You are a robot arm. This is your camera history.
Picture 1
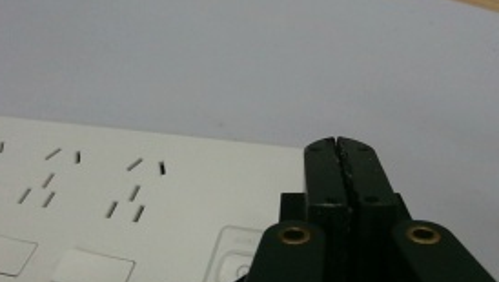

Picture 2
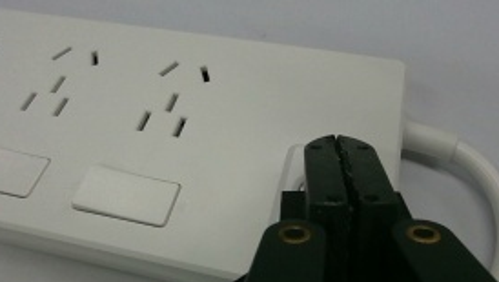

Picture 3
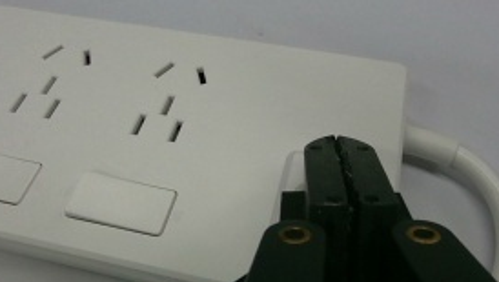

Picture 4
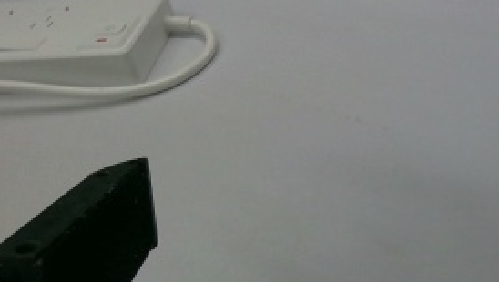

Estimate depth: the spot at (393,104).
Somewhere near 20.4 centimeters.

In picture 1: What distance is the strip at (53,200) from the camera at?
Close to 18.3 centimeters.

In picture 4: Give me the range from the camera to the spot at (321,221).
Close to 16.1 centimeters.

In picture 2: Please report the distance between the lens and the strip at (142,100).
It's 14.0 centimeters away.

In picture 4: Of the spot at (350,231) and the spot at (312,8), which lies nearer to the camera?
The nearer one is the spot at (350,231).

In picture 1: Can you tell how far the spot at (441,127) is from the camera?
19.7 centimeters or so.

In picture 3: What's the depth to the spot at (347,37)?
The depth is 17.4 centimeters.

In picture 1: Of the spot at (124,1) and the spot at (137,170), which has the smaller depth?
The spot at (137,170) is closer to the camera.

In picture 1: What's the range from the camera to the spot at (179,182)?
The depth is 17.5 centimeters.

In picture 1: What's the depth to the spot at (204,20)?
Somewhere near 29.5 centimeters.

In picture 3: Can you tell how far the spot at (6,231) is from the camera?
The spot at (6,231) sits about 11.9 centimeters away.

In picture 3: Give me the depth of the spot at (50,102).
It's roughly 14.1 centimeters from the lens.

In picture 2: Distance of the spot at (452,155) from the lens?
12.8 centimeters from the camera.

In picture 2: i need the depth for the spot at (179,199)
Approximately 11.8 centimeters.

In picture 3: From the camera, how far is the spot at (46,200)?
It's about 12.2 centimeters away.

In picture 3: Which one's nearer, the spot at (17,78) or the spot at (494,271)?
That's the spot at (494,271).

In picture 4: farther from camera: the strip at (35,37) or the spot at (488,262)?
It's the strip at (35,37).

